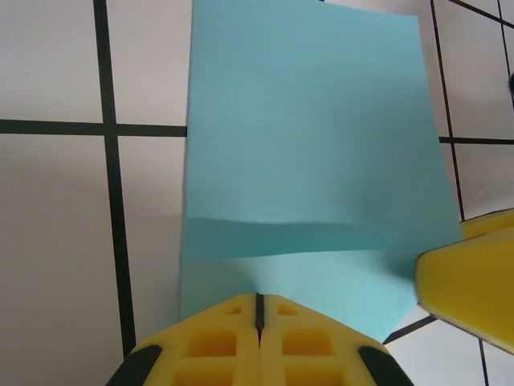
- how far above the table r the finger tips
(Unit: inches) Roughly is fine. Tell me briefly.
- The fingertips are 1 inch off the table.
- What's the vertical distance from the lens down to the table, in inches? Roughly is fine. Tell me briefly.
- The lens's height over the table is 4 inches.
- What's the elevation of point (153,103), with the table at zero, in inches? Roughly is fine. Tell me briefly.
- Point (153,103) is 0 inches above the table.
